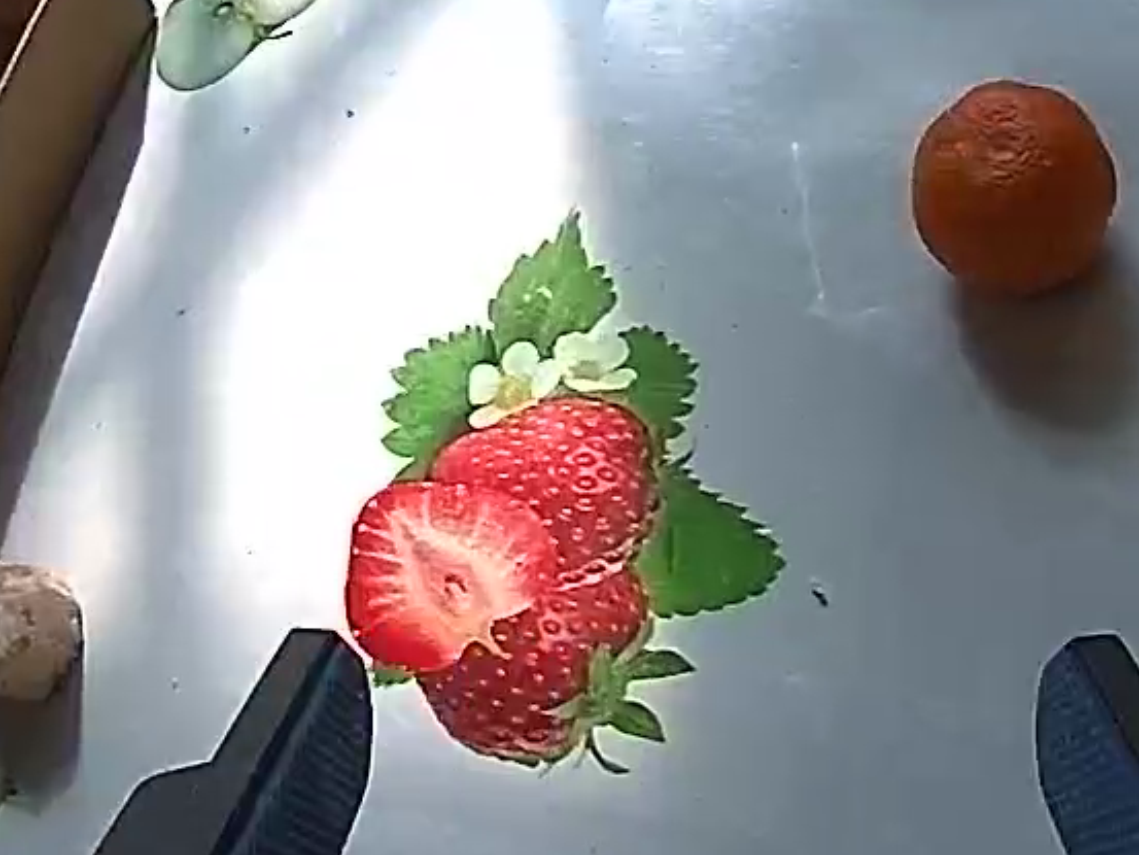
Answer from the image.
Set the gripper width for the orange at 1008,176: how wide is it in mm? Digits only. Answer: 30
